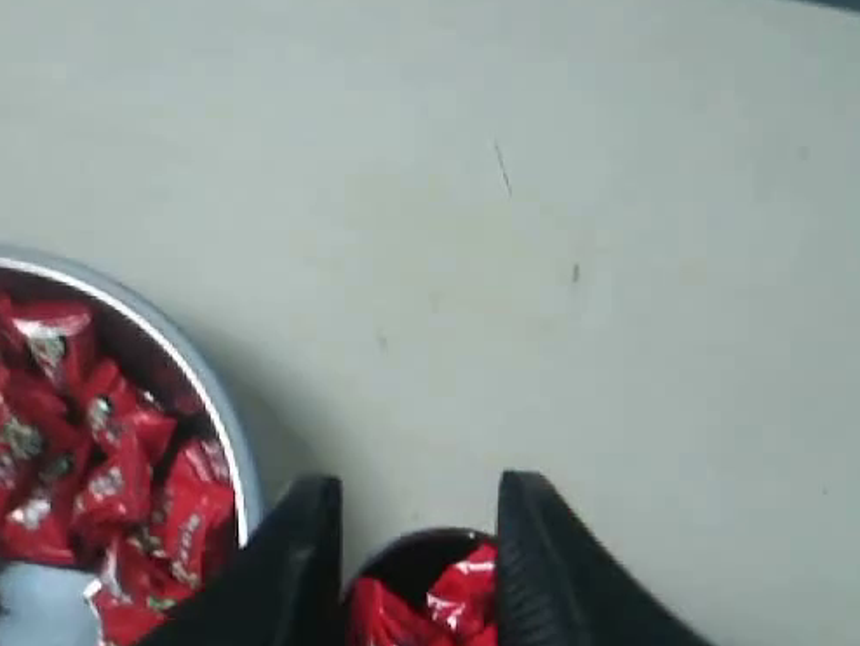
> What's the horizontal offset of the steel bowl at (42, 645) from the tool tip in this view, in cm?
11.8cm left.
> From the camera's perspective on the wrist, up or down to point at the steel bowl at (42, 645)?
Down.
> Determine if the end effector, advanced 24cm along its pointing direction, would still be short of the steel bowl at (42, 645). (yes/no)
No.
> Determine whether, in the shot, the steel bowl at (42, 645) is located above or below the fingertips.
Below.
